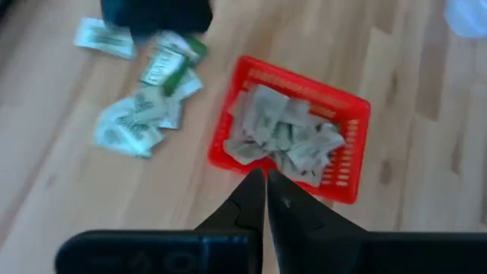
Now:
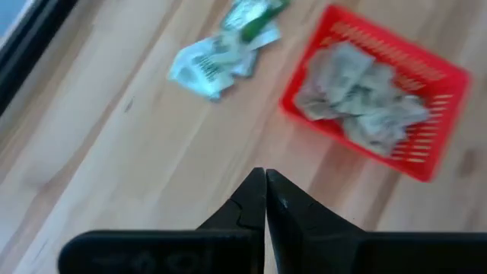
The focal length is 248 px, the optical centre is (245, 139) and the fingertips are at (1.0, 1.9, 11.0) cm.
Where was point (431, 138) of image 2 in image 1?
[349, 162]
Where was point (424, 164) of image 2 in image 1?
[348, 187]
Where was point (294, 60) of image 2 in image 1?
[219, 107]
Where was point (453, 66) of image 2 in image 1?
[355, 96]
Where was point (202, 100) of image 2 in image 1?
[133, 160]
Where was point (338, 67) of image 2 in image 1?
[260, 108]
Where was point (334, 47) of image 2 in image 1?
[254, 90]
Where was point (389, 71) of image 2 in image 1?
[305, 105]
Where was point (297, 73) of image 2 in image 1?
[223, 119]
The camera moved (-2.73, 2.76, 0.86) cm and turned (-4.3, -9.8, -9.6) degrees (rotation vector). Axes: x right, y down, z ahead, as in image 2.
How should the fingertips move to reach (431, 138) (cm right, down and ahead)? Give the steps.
In image 1: (349, 162)
Lens distortion: small
With the camera's turn undone = (349, 162) rotated by (4.3, 9.8, 9.6) degrees = (398, 167)
Parallax in x = 398 − 431 = -33 px
Pixels from centre = 398 − 245 = 153 px
Depth = (focal length × move right − pixels from centre × move ahead) ÷ parallax = (248 × (-2.73) − 153 × 0.86) ÷ (-33) = (-677.04 − 131.58) ÷ (-33) = -808.62 ÷ (-33) = 24.5 cm
Right of the camera ≈ 18.7 cm
Down from the camera ≈ 0.0 cm
Offset = (right, down, depth) − fingertips = (18.7, 0.0, 24.5) − (1.0, 1.9, 11.0) = (17.7, -1.9, 13.5) cm
Is that point where the fingertips would close? no
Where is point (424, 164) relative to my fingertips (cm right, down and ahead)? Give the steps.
In image 1: (348, 187)
Lens distortion: small, but the point shifts too little to triangulate reliably
Depth ≈ 23.2 cm
Right of the camera ≈ 17.1 cm
Down from the camera ≈ 2.4 cm
Offset = (right, down, depth) − fingertips = (17.1, 2.4, 23.2) − (1.0, 1.9, 11.0) = (16.1, 0.5, 12.2) cm
Is that point where the fingertips would close? no
